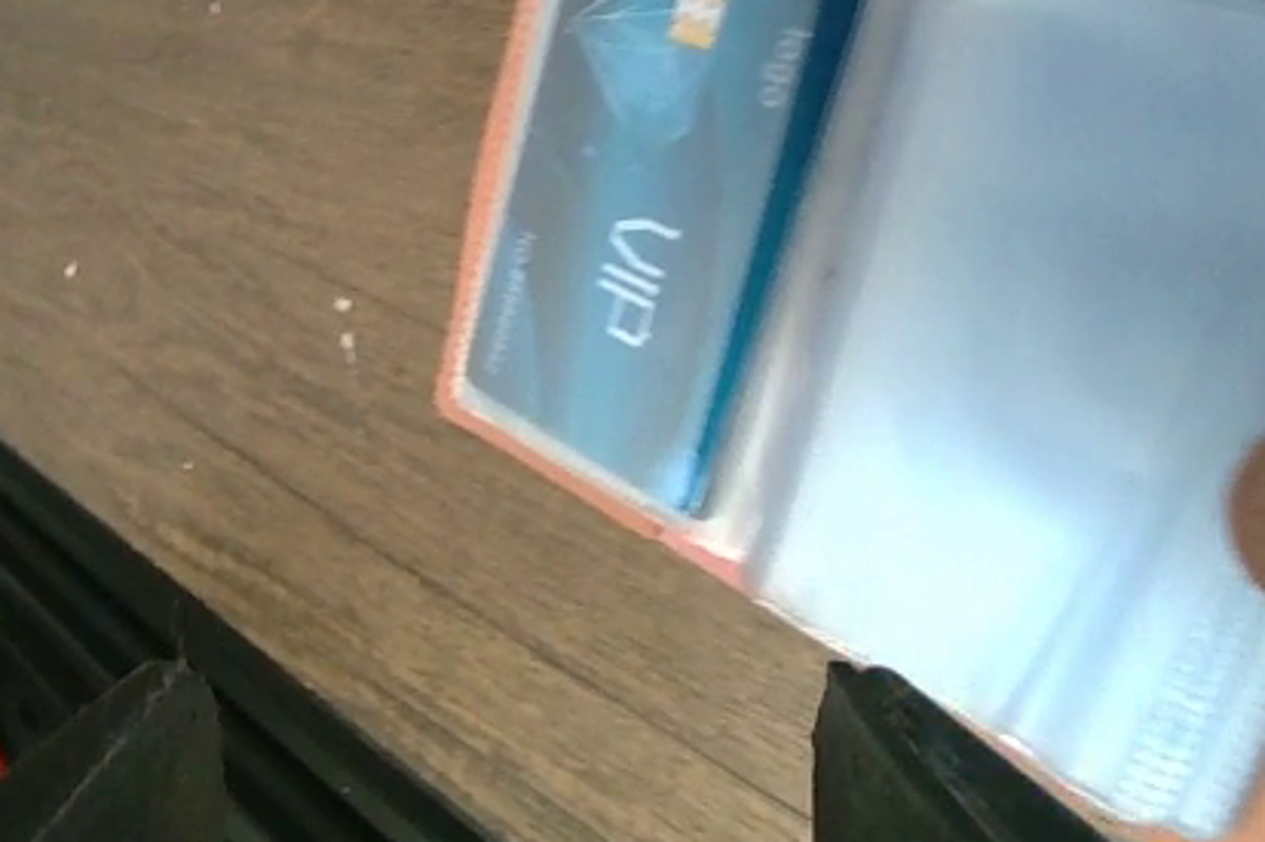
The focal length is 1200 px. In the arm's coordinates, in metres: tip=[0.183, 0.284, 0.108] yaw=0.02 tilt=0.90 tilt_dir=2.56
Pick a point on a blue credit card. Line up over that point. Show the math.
Blue credit card: at (699, 47)
Spot straight below the gripper: (992, 587)
Gap right in the picture ≈ -0.042 m
Gap up in the picture ≈ 0.077 m
Picture right, in the arm's axes = (cos(yaw), sin(yaw)) = (cos(0.02), sin(0.02)) = (1.000, 0.020)
Picture up, in the arm's axes = (-sin(yaw), cos(yaw)) = (-0.020, 1.000)
Move = gap right × picture right + gap up × picture up = -0.042 × (1.000, 0.020) + 0.077 × (-0.020, 1.000) = (-0.044, 0.076) m
Goal = tip + move = (0.183, 0.284) + (-0.044, 0.076) = (0.139, 0.360) m
Length of the move = √((-0.044)² + 0.076²) = 0.088 m
Lined up to begin with (within 0.02 m)? 0.088 ≥ 0.02, so no
